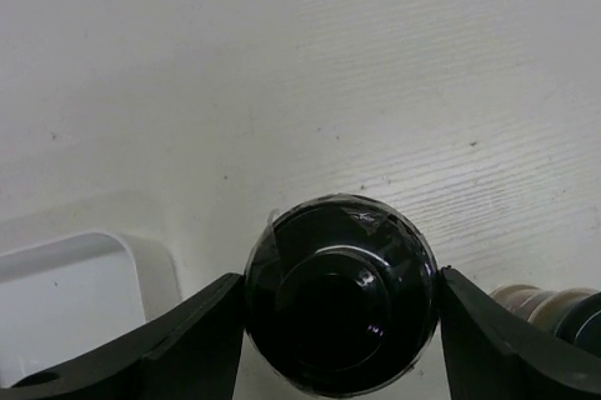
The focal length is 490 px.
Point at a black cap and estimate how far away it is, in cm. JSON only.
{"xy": [341, 294], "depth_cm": 12.5}
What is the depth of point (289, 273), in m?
0.13
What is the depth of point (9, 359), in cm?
23.8
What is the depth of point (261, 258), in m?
0.14
